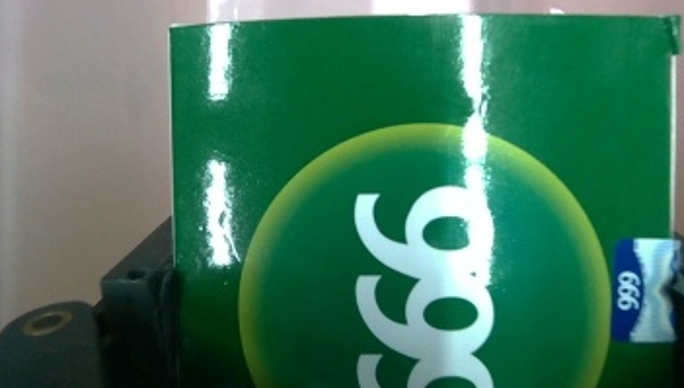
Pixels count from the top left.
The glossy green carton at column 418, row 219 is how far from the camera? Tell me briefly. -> About 65 mm.
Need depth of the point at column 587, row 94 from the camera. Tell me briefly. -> That's 63 mm.
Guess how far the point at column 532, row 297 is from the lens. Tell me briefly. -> I'd say 64 mm.
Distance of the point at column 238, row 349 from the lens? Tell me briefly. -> It's about 70 mm away.
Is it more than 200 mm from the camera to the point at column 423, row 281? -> no
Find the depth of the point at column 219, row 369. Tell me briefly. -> It's 71 mm away.
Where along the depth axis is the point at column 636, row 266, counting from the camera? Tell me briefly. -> 65 mm.
